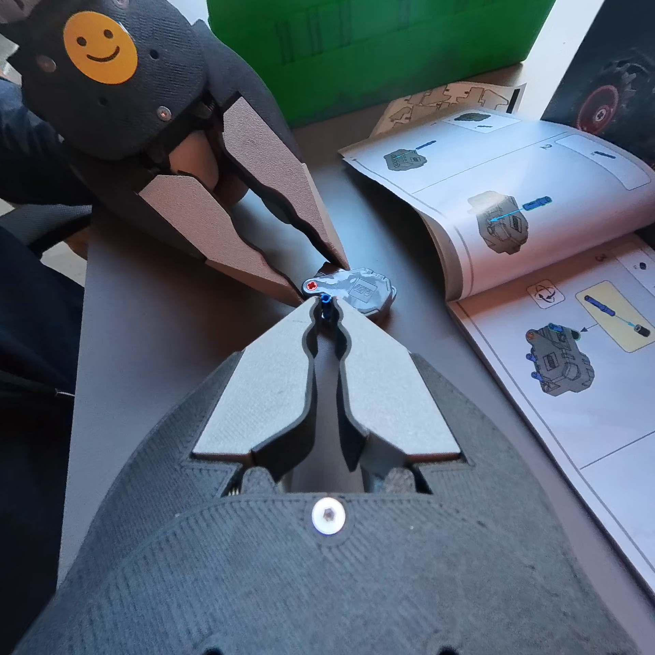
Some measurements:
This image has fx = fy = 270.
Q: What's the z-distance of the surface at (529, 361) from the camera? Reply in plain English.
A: The surface at (529, 361) sits 6.0 inches from the camera.
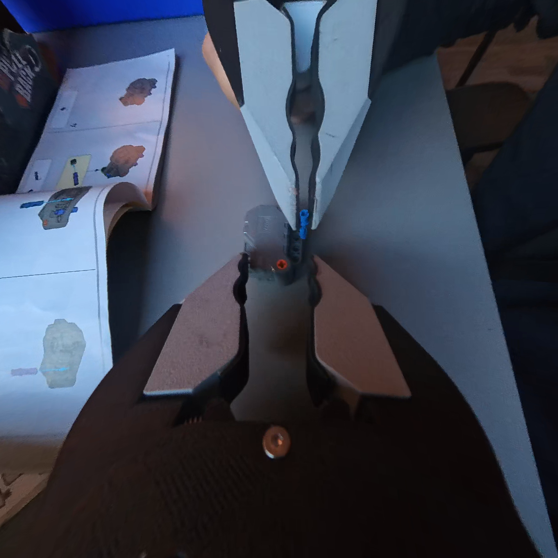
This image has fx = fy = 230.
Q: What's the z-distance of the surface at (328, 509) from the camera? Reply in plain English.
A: The surface at (328, 509) sits 1.6 inches from the camera.
